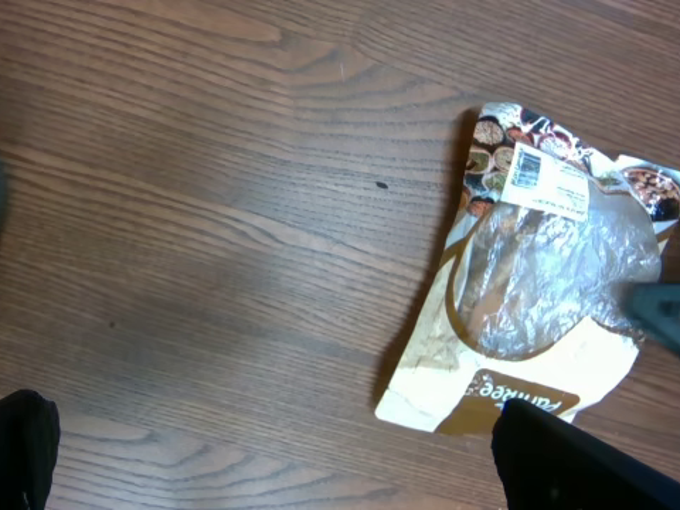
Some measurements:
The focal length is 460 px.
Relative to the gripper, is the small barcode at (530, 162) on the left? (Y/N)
N
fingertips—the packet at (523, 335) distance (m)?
0.240 m
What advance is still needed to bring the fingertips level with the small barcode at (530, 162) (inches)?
8.3 in
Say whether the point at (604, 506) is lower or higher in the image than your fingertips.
lower
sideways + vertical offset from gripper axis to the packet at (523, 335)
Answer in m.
right 0.153 m, down 0.094 m
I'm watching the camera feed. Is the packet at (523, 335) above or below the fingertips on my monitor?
above
